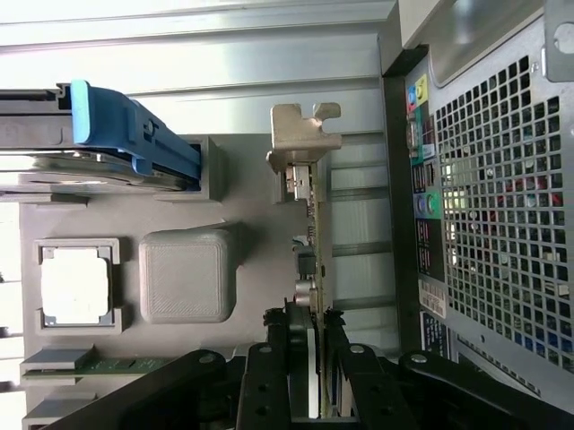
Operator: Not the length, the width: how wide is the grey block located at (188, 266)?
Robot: I'd put it at 1.2 inches.
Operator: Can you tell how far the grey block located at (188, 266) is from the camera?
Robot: Estimated at 4.3 inches.
